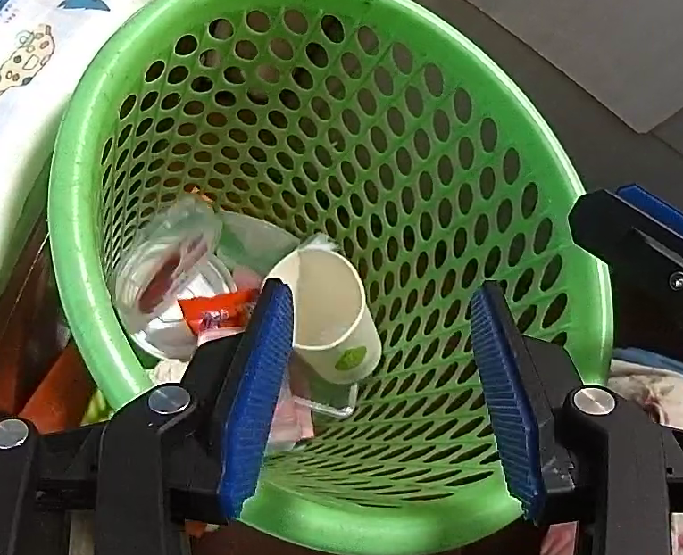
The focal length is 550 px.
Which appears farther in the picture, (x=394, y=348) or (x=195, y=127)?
(x=394, y=348)

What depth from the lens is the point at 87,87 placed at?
0.548ft

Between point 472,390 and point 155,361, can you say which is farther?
point 155,361

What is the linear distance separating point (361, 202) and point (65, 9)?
0.242 metres

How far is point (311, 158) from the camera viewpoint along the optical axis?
37.2 cm

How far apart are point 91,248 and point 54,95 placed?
94mm

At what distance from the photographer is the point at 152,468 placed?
0.234 feet

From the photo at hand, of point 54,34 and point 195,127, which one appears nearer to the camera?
point 54,34

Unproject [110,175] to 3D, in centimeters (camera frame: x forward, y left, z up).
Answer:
(21.9, 10.0, 4.0)

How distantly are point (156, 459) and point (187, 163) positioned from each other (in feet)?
0.963

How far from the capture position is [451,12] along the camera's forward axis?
0.564 metres

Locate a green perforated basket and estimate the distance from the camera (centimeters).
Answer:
[166, 78], 23.0 centimeters

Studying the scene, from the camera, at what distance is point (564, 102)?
2.086 ft

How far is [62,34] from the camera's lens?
0.214 m

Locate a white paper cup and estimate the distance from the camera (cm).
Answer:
(329, 302), 35.3 cm

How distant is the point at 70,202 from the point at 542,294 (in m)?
0.241

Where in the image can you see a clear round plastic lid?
(166, 261)

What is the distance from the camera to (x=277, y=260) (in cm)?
42.1

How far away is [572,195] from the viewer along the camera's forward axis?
286 mm

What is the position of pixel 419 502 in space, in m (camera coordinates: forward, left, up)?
(0.195, -0.027, -0.087)
